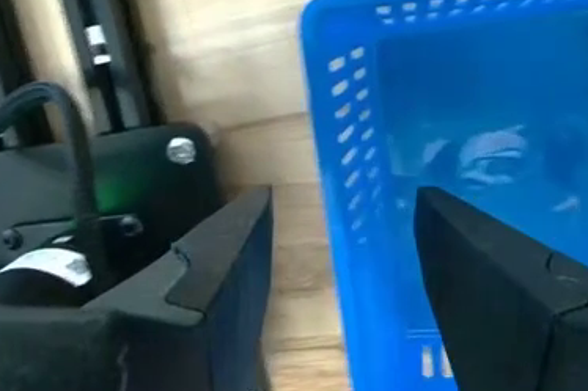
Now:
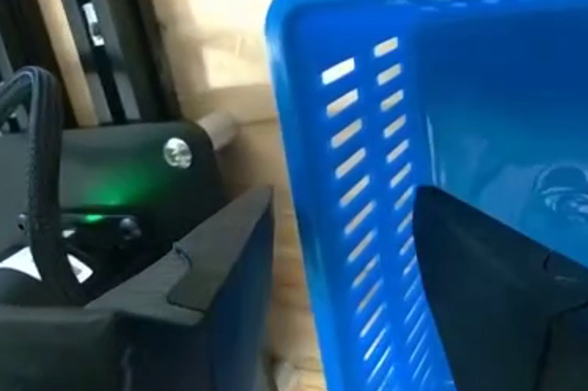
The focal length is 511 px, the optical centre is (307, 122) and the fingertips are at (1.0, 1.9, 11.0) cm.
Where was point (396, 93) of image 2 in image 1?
[363, 91]
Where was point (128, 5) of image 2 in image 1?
[127, 29]
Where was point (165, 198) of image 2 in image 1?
[165, 195]
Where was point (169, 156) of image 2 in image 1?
[172, 154]
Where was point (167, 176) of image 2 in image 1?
[165, 176]
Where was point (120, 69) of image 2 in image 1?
[122, 84]
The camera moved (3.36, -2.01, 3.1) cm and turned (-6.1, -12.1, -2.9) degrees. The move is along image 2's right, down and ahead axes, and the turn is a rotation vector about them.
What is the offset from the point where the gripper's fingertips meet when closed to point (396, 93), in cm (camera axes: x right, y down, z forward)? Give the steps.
Match in image 1: (363, 91)
Lens distortion: small
Corrected for the turn = (363, 91) rotated by (6.1, 12.1, 2.9) degrees = (481, 39)
Parallax in x = 481 - 396 = 85 px
Pixels from centre = 481 - 307 = 174 px
Depth = (focal length * move right - pixels from centre * move ahead) / parallax = (511 * 3.36 - 174 * 3.1) / 85 = (1716.96 - 539.4) / 85 = 1177.56 / 85 = 13.9 cm
Right of the camera = (x - centre x) * depth / focal length = (396 - 307) * 13.9 / 511 = 2.4 cm
Down from the camera = (y - centre y) * depth / focal length = (93 - 122) * 13.9 / 511 = -0.8 cm
From the fingertips = (right, down, depth) - fingertips = (2.4, -0.8, 13.9) - (1.0, 1.9, 11.0) = (1.4, -2.7, 2.9) cm
Would closing now pinch that exact spot? no
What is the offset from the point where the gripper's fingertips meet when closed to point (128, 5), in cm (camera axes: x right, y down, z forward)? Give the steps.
Match in image 1: (127, 29)
Lens distortion: small
Corrected for the turn = (127, 29) rotated by (6.1, 12.1, 2.9) degrees = (245, -29)
Parallax in x = 245 - 128 = 117 px
Pixels from centre = 245 - 307 = -62 px
Depth = (focal length * move right - pixels from centre * move ahead) / parallax = (511 * 3.36 - (-62) * 3.1) / 117 = (1716.96 - (-192.2)) / 117 = 1909.16 / 117 = 16.3 cm
Right of the camera = (x - centre x) * depth / focal length = (128 - 307) * 16.3 / 511 = -5.7 cm
Down from the camera = (y - centre y) * depth / focal length = (5 - 122) * 16.3 / 511 = -3.7 cm
From the fingertips = (right, down, depth) - fingertips = (-5.7, -3.7, 16.3) - (1.0, 1.9, 11.0) = (-6.7, -5.6, 5.3) cm
Would closing now pinch that exact spot? no
